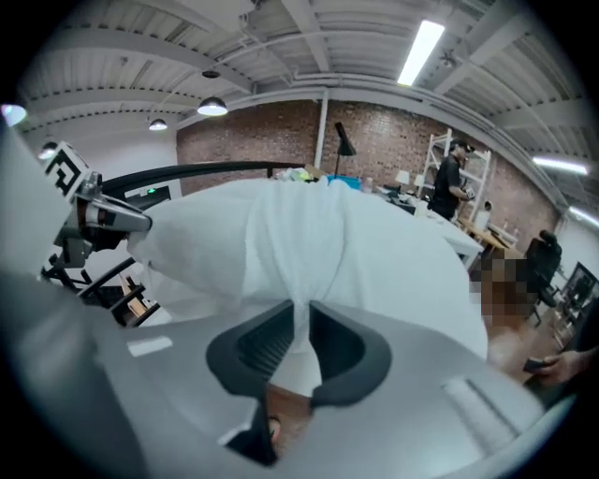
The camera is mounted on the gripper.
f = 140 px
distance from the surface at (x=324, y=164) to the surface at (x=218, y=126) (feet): 10.9
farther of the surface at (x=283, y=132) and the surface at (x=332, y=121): surface at (x=283, y=132)
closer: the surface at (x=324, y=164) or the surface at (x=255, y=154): surface at (x=324, y=164)
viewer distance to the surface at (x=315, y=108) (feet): 7.6
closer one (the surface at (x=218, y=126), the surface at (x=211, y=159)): surface at (x=218, y=126)
